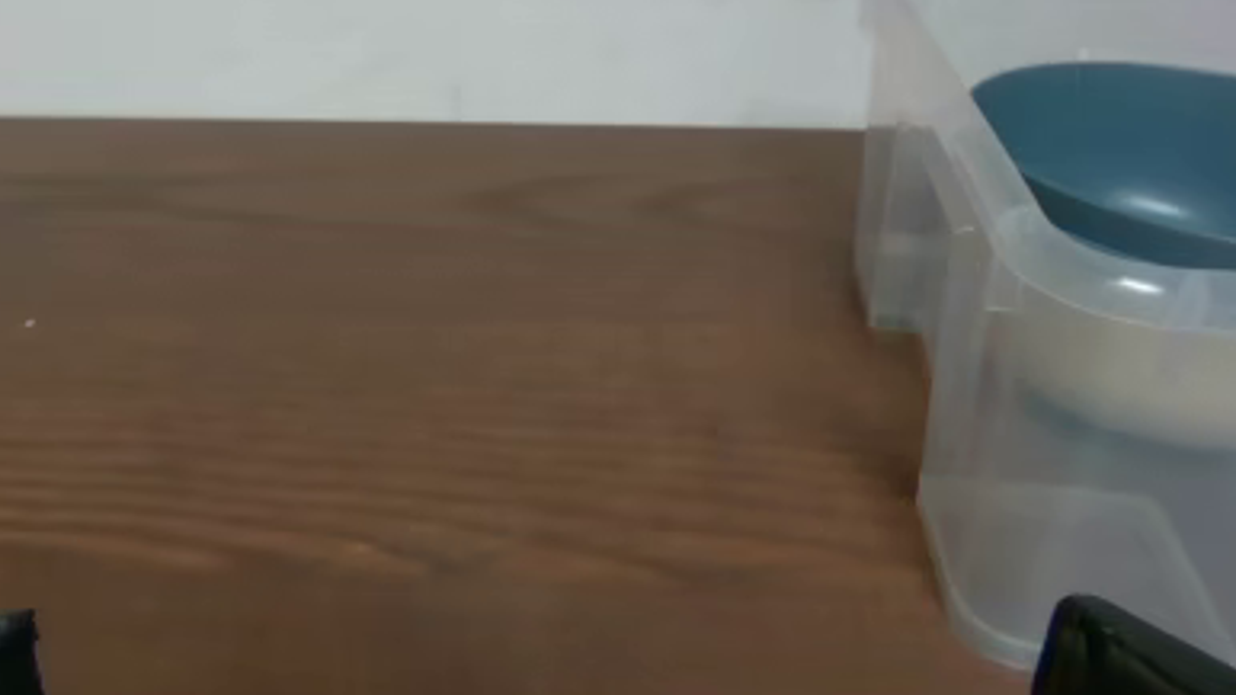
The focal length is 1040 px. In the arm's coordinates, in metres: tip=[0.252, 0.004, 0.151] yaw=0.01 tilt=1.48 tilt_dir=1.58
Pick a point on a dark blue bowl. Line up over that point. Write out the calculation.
Dark blue bowl: at (1205, 171)
Spot straight below the gripper: below the picture
Error right in the picture ≈ 0.284 m
Error up in the picture ≈ 0.327 m
Picture right, in the arm's axes = (cos(yaw), sin(yaw)) = (cos(0.01), sin(0.01)) = (1.000, 0.010)
Picture up, in the arm's axes = (-sin(yaw), cos(yaw)) = (-0.010, 1.000)
Move = error right * picture right + error up * picture up = 0.284 * (1.000, 0.010) + 0.327 * (-0.010, 1.000) = (0.281, 0.330) m
Goal = tip + move = (0.252, 0.004) + (0.281, 0.330) = (0.533, 0.334) m
Distance to move = sqrt(0.281^2 + 0.330^2) = 0.433 m
Lined up before moving (within 0.02 m)? 0.433 >= 0.02, so no
